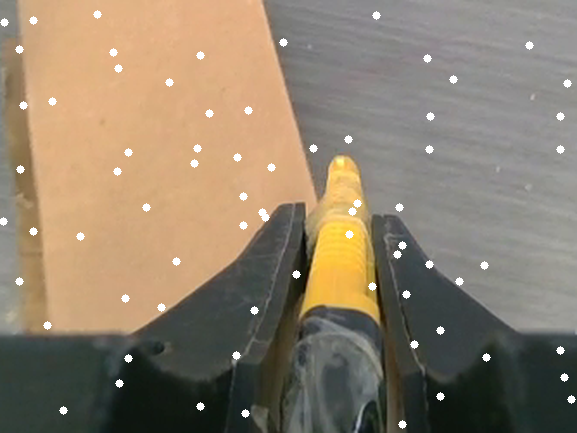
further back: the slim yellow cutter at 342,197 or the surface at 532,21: the surface at 532,21
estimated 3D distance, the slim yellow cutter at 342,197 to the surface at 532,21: 37.0 centimetres
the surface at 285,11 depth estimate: 47.4 centimetres
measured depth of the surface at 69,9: 29.4 centimetres
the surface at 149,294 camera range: 25.2 centimetres
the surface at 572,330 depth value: 38.2 centimetres
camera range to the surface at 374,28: 46.1 centimetres
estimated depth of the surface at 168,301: 25.1 centimetres
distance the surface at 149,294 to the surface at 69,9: 13.3 centimetres
